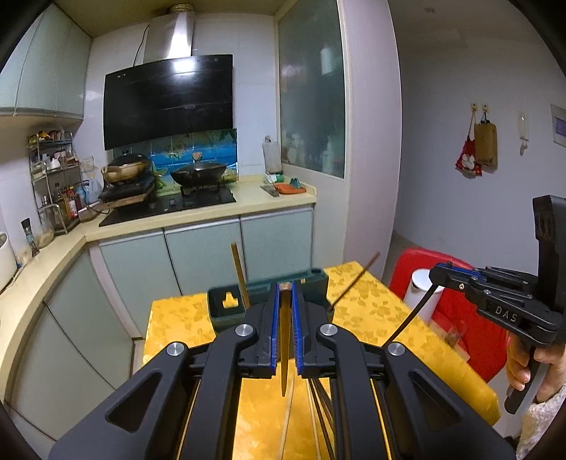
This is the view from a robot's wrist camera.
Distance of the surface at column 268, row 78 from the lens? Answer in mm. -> Approx. 1235 mm
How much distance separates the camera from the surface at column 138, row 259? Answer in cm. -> Approx. 87 cm
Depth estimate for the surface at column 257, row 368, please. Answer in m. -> Approx. 0.06 m
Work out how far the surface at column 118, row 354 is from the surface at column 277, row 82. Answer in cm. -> Approx. 196 cm
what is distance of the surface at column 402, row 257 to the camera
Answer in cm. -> Approx. 81 cm
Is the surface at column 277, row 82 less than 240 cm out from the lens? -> Yes
